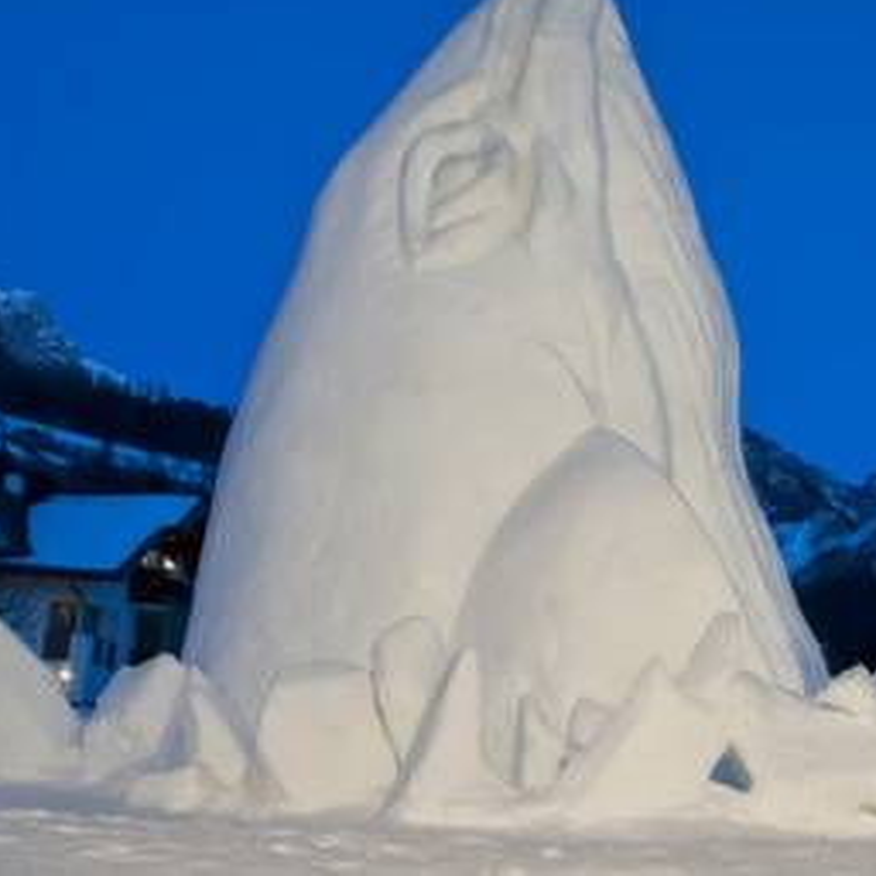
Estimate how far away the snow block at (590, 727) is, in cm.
823.8
